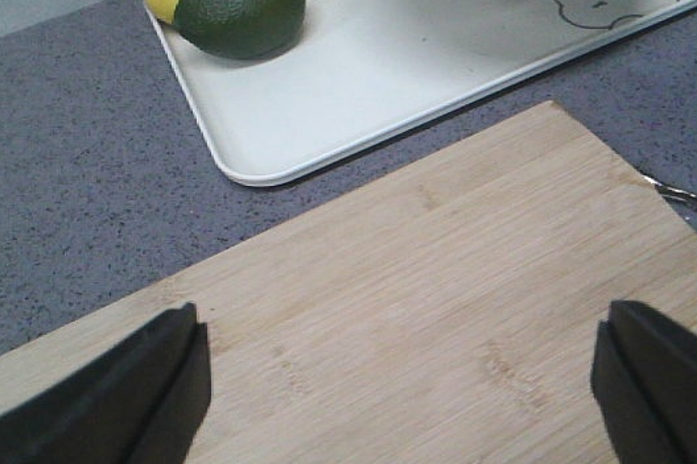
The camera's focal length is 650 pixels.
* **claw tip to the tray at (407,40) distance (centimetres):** 35.1
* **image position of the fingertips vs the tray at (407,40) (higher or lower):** lower
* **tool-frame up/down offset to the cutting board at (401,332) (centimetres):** down: 8.0
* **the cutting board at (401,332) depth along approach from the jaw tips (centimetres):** 14.4
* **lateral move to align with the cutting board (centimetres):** right: 0.4
